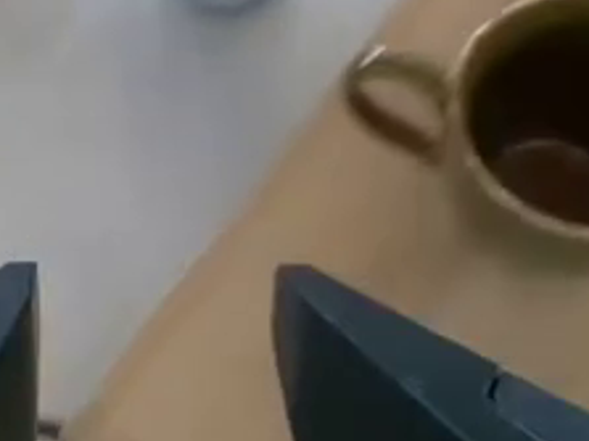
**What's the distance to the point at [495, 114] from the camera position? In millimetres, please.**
404

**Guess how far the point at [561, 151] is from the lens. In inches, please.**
17.3

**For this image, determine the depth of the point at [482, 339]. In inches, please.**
17.8

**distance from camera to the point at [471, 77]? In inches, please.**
14.0

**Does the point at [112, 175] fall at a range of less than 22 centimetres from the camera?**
No

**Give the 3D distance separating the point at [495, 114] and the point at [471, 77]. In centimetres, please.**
5.3

